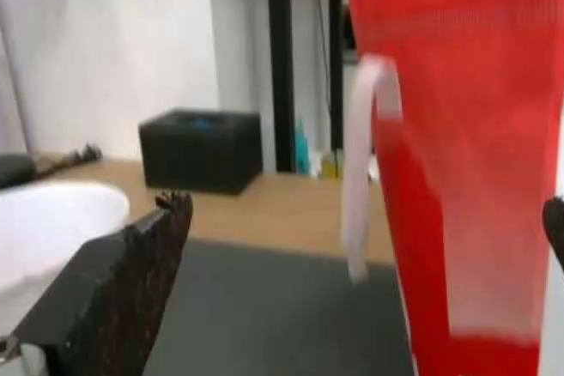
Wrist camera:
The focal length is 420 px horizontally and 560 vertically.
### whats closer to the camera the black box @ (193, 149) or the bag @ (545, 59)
bag

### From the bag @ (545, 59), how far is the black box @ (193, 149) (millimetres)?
699

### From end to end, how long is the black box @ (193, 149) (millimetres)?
226

